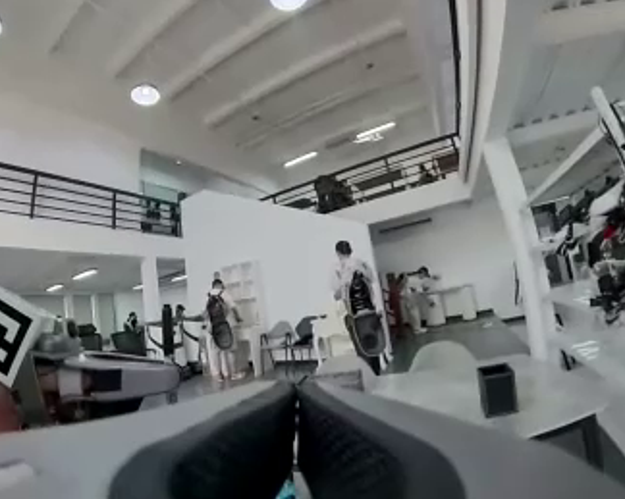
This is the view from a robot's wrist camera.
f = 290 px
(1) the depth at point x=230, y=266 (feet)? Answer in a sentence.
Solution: Point x=230, y=266 has a depth from the camera of 17.8 feet.
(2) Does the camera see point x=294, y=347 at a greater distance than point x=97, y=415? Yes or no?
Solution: Yes
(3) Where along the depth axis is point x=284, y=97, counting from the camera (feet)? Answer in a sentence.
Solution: The depth of point x=284, y=97 is 23.5 feet.
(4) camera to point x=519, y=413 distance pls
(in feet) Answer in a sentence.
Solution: Judging by eye, point x=519, y=413 is 2.1 feet from the camera.
